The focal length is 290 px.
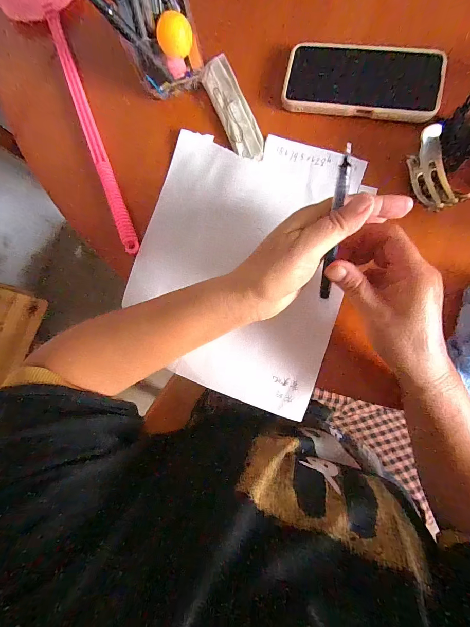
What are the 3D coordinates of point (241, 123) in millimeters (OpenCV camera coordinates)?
(8, -229, 346)

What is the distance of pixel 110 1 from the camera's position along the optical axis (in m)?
0.270

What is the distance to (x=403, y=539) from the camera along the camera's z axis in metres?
0.229

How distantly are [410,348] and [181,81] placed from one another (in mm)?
391

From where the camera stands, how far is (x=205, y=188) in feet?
1.132

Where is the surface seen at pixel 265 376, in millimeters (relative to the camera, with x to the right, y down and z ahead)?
(34, 71, 324)

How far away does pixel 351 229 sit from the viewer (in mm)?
203

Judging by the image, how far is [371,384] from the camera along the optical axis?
1.034 feet

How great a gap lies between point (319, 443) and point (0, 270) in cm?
122.4

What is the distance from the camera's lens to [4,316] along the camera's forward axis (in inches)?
37.65

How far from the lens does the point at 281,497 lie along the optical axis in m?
0.246

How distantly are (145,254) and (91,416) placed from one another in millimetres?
188

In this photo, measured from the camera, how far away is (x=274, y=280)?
0.678ft

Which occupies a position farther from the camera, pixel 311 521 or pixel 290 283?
pixel 311 521

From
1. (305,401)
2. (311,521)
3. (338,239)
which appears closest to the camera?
(338,239)

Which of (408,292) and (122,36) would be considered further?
(122,36)

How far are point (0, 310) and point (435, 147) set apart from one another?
3.870ft

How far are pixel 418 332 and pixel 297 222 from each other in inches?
4.84

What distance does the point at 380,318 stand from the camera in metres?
0.224

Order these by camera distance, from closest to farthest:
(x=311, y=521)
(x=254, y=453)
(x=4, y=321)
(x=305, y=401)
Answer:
(x=311, y=521) → (x=254, y=453) → (x=305, y=401) → (x=4, y=321)

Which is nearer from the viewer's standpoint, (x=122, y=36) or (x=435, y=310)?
(x=435, y=310)

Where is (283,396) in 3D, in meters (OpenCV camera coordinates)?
(0.054, 0.092, 0.319)
